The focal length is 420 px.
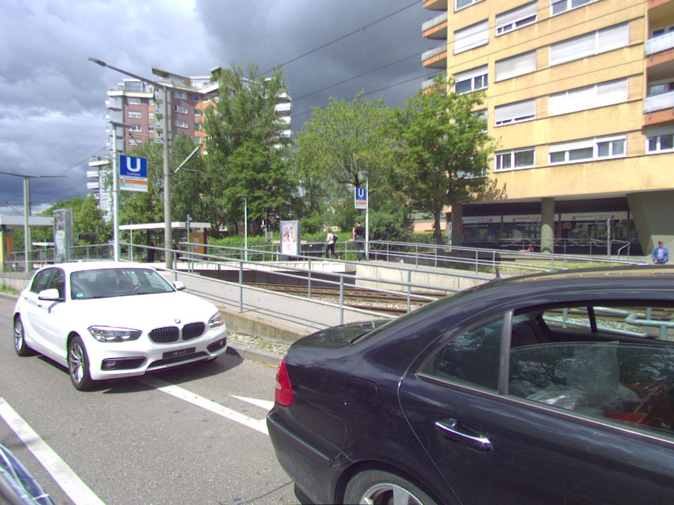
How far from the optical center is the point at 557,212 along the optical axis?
27.4 meters

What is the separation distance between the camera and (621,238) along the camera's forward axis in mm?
25296

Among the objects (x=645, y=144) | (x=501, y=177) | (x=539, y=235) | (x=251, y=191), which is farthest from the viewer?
(x=251, y=191)

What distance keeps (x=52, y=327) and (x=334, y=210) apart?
53235mm

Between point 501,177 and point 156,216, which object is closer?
point 501,177

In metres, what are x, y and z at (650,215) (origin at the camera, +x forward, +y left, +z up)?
(21.89, -16.39, 1.86)

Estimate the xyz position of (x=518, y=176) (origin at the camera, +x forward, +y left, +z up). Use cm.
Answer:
(2545, -1104, 448)

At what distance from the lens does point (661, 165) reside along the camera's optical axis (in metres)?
20.5

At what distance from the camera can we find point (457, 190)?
24975 millimetres

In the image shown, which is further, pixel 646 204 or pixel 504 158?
pixel 504 158

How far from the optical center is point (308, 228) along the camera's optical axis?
52630 mm

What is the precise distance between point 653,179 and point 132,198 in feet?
219

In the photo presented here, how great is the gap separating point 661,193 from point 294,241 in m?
19.3

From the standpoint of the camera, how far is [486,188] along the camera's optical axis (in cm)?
2695

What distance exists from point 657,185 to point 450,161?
1007 cm

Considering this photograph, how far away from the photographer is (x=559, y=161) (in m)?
24.1

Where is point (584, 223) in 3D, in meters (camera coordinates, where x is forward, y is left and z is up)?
(26.45, -15.65, 1.77)

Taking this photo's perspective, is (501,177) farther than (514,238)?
No

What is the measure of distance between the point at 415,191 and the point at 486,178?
5294 mm

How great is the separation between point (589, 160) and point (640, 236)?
6.05 meters

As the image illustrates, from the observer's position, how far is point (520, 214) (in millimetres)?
28822

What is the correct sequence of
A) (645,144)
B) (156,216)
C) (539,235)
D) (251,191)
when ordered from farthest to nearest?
(156,216), (251,191), (539,235), (645,144)

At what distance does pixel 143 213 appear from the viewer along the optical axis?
55887 millimetres
